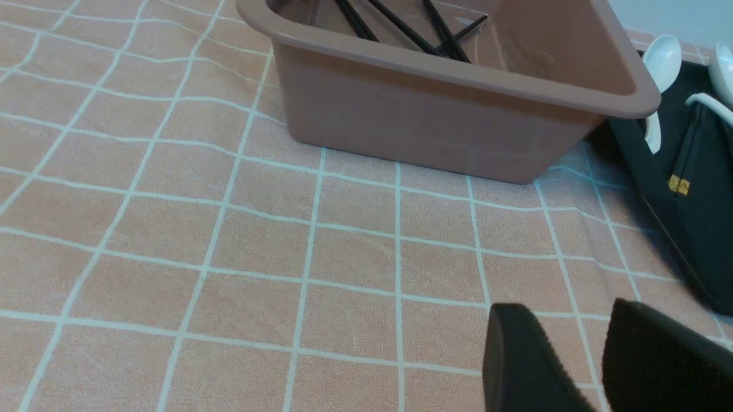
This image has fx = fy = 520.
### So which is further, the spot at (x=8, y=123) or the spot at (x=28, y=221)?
spot at (x=8, y=123)

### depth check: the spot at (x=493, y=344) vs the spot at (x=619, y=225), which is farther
spot at (x=619, y=225)

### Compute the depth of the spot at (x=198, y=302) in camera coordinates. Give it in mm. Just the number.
232

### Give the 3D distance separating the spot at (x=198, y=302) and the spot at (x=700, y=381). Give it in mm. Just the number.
196

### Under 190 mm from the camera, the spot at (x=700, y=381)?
Yes

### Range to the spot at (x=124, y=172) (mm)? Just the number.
272

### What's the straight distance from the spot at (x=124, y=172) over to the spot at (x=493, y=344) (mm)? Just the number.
229

